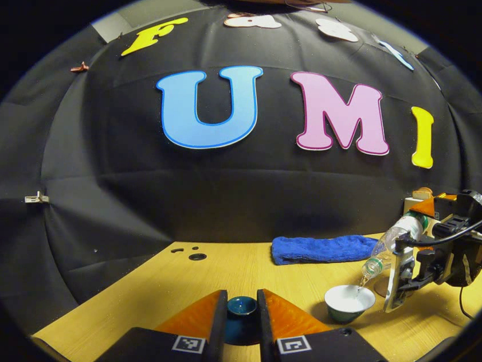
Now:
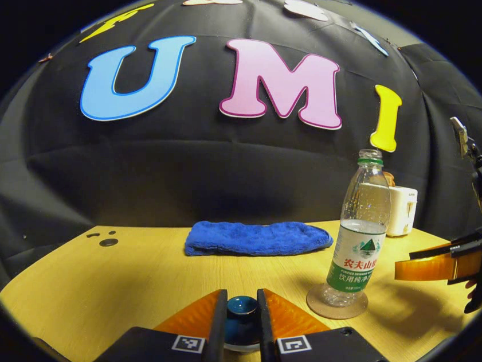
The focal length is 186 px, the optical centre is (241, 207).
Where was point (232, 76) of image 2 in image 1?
[303, 111]
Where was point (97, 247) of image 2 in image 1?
[189, 260]
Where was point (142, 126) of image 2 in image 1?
[230, 155]
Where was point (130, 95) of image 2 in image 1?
[217, 126]
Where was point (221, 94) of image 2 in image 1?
[295, 128]
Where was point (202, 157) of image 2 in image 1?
[284, 183]
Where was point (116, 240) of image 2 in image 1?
[204, 255]
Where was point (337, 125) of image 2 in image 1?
[386, 151]
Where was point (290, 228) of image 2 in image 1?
[352, 240]
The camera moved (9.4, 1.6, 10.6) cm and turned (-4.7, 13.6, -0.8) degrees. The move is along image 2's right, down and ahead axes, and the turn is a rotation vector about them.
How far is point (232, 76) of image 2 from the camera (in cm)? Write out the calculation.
Same point in image 1: (303, 111)
Lens distortion: too large to triangulate
Estimated depth ~ 34.3 cm
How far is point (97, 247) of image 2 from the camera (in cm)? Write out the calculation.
Same point in image 1: (189, 260)
Lens distortion: too large to triangulate
Estimated depth ~ 35.7 cm
